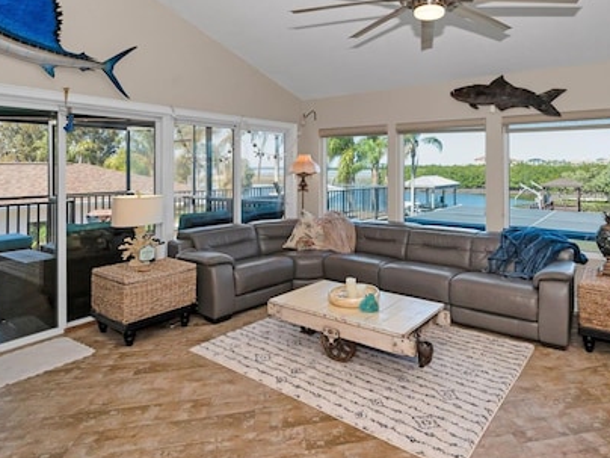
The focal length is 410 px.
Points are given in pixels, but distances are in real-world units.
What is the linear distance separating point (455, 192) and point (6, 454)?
4463 millimetres

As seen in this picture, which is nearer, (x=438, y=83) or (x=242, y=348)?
(x=242, y=348)

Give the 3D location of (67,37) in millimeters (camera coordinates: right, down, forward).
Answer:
(-1985, -1648, 3709)

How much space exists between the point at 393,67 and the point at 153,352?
145 inches

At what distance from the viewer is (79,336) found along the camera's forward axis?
394cm

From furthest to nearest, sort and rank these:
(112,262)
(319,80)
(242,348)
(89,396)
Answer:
(319,80) → (112,262) → (242,348) → (89,396)

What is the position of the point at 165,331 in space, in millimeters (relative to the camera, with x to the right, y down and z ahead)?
(-1177, 879, 3905)

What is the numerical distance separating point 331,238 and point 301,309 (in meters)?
1.92

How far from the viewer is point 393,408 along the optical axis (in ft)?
8.18

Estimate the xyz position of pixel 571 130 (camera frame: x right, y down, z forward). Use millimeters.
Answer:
(2750, -1005, 3797)

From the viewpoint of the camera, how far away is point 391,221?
528 cm

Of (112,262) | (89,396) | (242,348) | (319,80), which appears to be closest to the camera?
(89,396)

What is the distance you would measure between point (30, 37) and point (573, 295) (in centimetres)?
493

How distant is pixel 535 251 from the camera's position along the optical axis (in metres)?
3.53

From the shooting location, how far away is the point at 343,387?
2.77m

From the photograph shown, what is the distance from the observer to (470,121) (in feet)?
14.4

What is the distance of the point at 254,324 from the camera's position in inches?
156

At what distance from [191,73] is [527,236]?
396 cm

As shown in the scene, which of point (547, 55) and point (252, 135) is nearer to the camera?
point (547, 55)

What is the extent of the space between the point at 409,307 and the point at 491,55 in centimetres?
269

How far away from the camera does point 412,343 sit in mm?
2617

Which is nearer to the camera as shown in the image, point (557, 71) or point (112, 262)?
point (557, 71)

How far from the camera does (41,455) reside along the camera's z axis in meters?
2.36
